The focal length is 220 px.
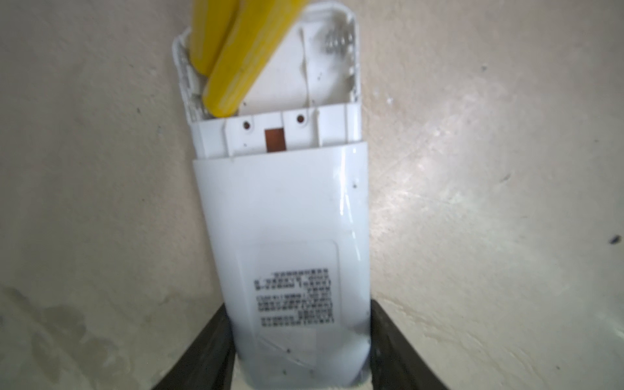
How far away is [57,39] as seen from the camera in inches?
2.43

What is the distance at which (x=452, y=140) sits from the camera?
0.07 metres

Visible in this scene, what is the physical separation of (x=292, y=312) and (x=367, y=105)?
6.7 centimetres

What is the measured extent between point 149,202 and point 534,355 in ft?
0.56

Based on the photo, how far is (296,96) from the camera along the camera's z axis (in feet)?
0.21

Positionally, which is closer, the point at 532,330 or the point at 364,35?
the point at 364,35

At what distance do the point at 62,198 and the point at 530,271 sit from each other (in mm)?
174

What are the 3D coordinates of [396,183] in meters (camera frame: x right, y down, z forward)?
(0.033, -0.002, 0.074)

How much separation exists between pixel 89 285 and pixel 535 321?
0.593 ft

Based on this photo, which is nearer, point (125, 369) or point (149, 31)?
point (149, 31)

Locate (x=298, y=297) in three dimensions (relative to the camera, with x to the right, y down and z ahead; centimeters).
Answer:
(0.0, 3.3, 7.0)

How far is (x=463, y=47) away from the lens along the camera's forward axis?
6.3cm

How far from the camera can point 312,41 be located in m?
0.06

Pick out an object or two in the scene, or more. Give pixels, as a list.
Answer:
- remote [280,236]

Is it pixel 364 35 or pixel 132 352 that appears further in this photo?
pixel 132 352

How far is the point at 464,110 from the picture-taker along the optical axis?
0.07m

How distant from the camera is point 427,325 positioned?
0.299 ft

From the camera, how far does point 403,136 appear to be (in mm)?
70
